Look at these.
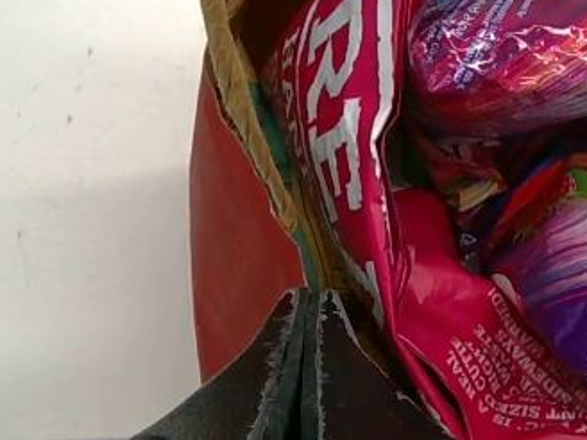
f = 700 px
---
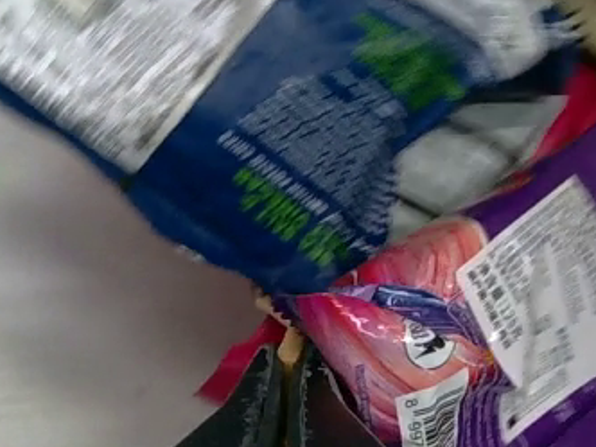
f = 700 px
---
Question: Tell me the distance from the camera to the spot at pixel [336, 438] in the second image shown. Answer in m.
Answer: 0.093 m

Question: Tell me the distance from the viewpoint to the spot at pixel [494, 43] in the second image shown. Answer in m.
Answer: 0.171 m

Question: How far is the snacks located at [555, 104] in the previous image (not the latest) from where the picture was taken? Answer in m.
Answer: 0.138 m

